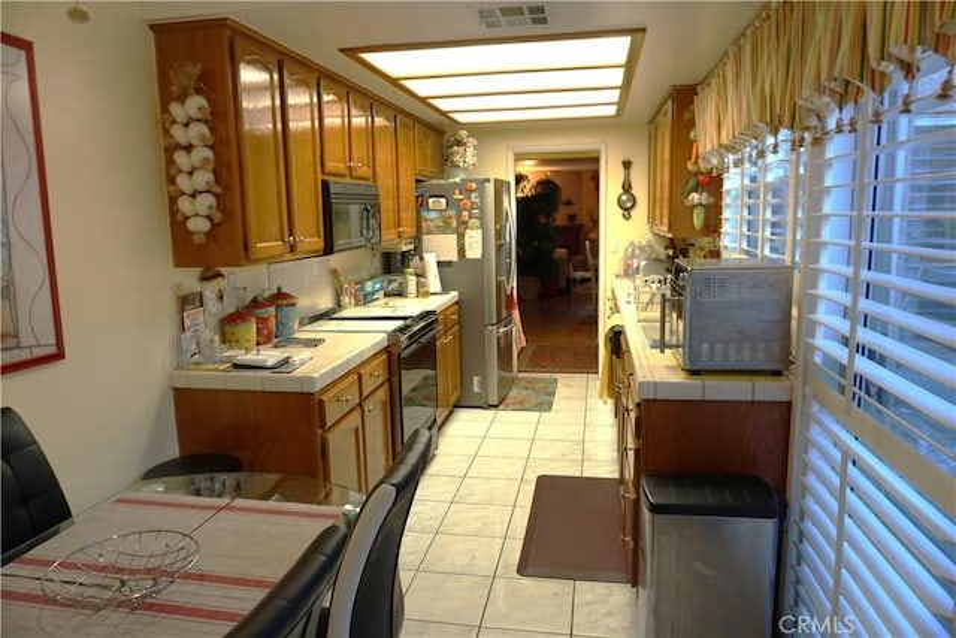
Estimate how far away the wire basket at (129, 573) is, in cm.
145.4
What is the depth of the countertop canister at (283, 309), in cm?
332.2
